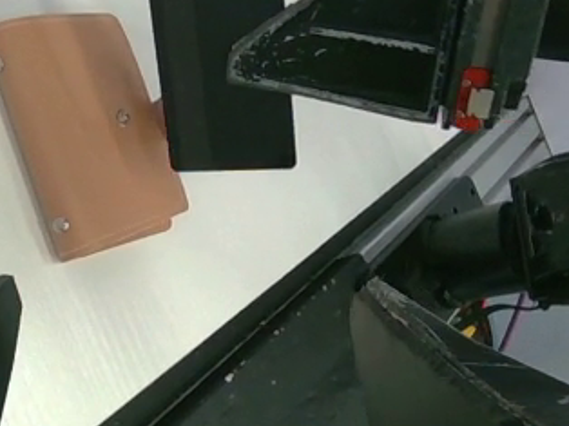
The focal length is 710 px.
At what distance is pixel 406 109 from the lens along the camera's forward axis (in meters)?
0.247

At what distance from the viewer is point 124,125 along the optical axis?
1.058 ft

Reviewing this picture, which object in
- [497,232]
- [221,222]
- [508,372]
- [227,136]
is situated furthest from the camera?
[497,232]

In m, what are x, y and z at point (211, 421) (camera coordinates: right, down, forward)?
(-0.036, 0.101, 0.343)

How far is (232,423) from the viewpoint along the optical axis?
0.353 metres

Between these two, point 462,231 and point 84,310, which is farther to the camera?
point 462,231

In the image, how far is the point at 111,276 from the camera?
317mm

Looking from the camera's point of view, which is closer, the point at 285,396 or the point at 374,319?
the point at 374,319

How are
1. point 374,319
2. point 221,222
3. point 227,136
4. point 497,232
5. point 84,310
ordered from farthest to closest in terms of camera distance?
point 497,232 > point 221,222 > point 84,310 > point 227,136 > point 374,319

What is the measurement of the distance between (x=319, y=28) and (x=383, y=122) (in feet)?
0.960

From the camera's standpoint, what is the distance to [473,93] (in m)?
0.229

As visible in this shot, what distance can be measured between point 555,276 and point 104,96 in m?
0.293

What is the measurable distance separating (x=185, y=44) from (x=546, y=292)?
0.972ft

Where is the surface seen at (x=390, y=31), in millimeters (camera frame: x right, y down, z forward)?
(36, -62, 251)

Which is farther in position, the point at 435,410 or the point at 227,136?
the point at 227,136

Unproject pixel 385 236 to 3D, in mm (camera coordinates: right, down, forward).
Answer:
(66, 16, 497)

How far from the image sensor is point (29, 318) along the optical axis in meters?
0.281

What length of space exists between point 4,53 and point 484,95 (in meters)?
0.188

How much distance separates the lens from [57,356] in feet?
0.941

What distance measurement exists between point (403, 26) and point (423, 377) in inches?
6.58

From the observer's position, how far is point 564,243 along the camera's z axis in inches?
17.31

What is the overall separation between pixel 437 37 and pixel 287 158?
0.074 m

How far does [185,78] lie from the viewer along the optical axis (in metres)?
0.278
